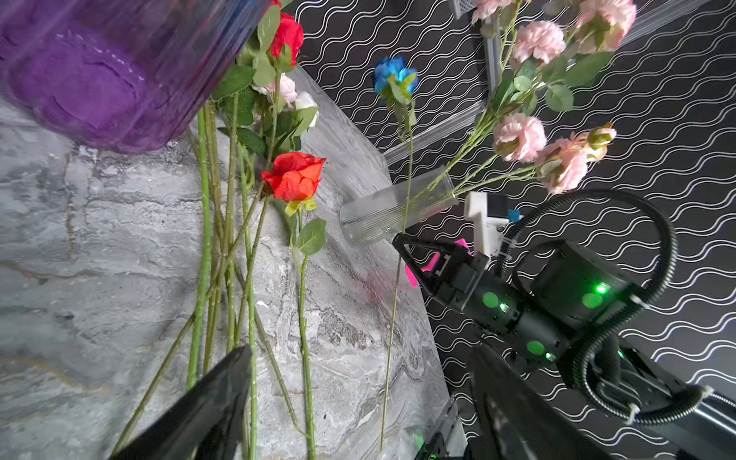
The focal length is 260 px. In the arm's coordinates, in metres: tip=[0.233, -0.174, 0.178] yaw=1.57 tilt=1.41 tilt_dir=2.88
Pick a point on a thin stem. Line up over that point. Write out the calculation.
Thin stem: pixel (128, 428)
Going straight down, the gripper lands at: (123, 419)
Error right in the image ≈ 0.004 m
Error up in the image ≈ -0.004 m
Image right, in the arm's axes = (cos(yaw), sin(yaw)) = (cos(1.57), sin(1.57)) = (0.001, 1.000)
Image up, in the arm's axes = (-sin(yaw), cos(yaw)) = (-1.000, 0.001)
Move = error right * image right + error up * image up = 0.004 * (0.001, 1.000) + (-0.004) * (-1.000, 0.001) = (0.004, 0.004) m
Goal = tip + move = (0.233, -0.174) + (0.004, 0.004) = (0.237, -0.170) m
Length of the move = sqrt(0.004^2 + 0.004^2) = 0.006 m
Lined up already (within 0.02 m)? 0.006 < 0.02, so yes
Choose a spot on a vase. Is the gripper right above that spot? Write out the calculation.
Vase: pixel (372, 217)
Going straight down, the gripper lands at: (123, 419)
Error right in the image ≈ 0.197 m
Error up in the image ≈ 0.293 m
Image right, in the arm's axes = (cos(yaw), sin(yaw)) = (cos(1.57), sin(1.57)) = (0.001, 1.000)
Image up, in the arm's axes = (-sin(yaw), cos(yaw)) = (-1.000, 0.001)
Move = error right * image right + error up * image up = 0.197 * (0.001, 1.000) + 0.293 * (-1.000, 0.001) = (-0.293, 0.197) m
Goal = tip + move = (0.233, -0.174) + (-0.293, 0.197) = (-0.060, 0.023) m
Length of the move = sqrt((-0.293)^2 + 0.197^2) = 0.353 m
Lined up (within 0.02 m)? 0.353 >= 0.02, so no
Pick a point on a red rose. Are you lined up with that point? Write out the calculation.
Red rose: pixel (292, 178)
Going straight down, the gripper lands at: (123, 419)
Error right in the image ≈ 0.019 m
Error up in the image ≈ 0.200 m
Image right, in the arm's axes = (cos(yaw), sin(yaw)) = (cos(1.57), sin(1.57)) = (0.001, 1.000)
Image up, in the arm's axes = (-sin(yaw), cos(yaw)) = (-1.000, 0.001)
Move = error right * image right + error up * image up = 0.019 * (0.001, 1.000) + 0.200 * (-1.000, 0.001) = (-0.200, 0.019) m
Goal = tip + move = (0.233, -0.174) + (-0.200, 0.019) = (0.033, -0.155) m
Length of the move = sqrt((-0.200)^2 + 0.019^2) = 0.201 m
Lined up (within 0.02 m)? 0.201 >= 0.02, so no
